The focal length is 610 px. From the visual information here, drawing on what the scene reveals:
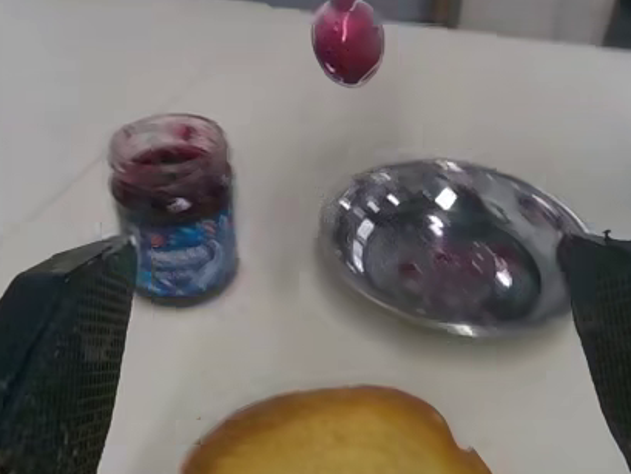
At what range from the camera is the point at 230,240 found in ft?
0.941

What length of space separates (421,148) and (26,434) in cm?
38.2

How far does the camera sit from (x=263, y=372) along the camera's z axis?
0.265m

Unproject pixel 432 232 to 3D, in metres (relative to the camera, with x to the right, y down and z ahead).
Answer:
(0.063, -0.002, 0.334)

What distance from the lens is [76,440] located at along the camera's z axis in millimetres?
72

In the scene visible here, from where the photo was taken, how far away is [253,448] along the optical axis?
8.37 inches

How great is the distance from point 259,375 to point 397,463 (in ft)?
0.253

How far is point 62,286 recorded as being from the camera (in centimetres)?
7.2

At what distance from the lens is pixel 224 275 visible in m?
0.294

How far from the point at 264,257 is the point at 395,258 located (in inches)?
2.73

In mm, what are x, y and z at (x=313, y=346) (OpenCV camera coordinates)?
(-1, 50, 278)

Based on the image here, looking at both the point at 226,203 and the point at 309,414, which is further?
the point at 226,203

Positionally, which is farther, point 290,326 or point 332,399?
point 290,326

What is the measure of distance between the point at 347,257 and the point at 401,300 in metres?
0.036

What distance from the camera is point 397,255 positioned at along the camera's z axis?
0.319 metres

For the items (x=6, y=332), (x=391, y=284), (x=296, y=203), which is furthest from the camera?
(x=296, y=203)

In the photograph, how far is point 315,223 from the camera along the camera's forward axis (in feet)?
1.149

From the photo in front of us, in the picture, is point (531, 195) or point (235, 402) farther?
point (531, 195)

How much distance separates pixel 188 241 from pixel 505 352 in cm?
15.0

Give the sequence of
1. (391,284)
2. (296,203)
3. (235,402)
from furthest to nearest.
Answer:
(296,203)
(391,284)
(235,402)

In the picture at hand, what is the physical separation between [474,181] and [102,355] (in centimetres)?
29.3

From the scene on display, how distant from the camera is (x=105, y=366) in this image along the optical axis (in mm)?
83

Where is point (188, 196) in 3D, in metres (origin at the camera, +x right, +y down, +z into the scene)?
(-0.054, -0.017, 0.256)
